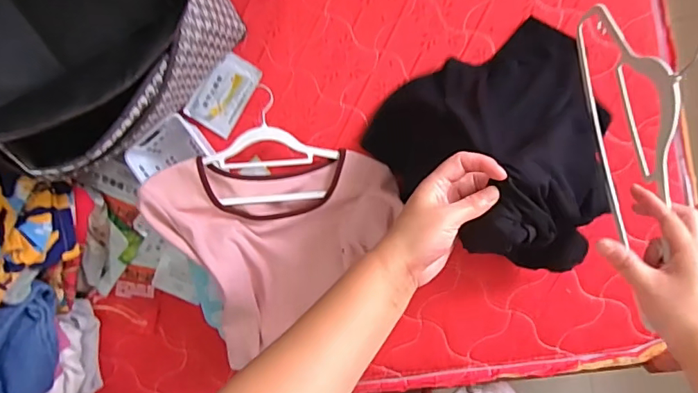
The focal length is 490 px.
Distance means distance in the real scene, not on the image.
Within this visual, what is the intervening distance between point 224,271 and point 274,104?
0.970 ft

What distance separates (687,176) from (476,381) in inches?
18.82

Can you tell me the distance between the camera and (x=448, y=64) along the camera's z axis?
2.507ft

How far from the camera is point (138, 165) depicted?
84.9cm

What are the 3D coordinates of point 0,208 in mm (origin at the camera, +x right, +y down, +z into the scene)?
(-563, 19, 818)

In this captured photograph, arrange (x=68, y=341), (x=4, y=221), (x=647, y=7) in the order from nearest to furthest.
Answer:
(x=647, y=7)
(x=4, y=221)
(x=68, y=341)

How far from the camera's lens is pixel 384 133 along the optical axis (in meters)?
0.813

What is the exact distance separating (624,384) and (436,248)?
978 millimetres

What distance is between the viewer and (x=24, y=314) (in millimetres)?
844

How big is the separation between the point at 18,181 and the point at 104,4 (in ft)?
1.093

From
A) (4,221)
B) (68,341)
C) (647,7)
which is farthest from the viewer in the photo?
(68,341)

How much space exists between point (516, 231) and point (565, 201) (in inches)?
3.33

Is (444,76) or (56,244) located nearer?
(444,76)

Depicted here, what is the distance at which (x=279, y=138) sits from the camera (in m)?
0.836

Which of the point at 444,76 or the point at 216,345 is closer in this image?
the point at 444,76

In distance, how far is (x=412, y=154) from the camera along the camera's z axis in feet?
2.589

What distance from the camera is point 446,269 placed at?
2.705ft

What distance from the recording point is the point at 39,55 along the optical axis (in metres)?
0.693

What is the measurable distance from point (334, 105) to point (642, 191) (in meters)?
0.530

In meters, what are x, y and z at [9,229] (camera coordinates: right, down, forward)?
(-0.541, 0.052, 0.806)

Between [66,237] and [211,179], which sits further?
[66,237]

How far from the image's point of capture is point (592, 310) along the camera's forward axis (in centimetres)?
77.2

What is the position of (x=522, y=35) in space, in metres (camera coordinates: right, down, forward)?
(0.287, -0.266, 0.781)
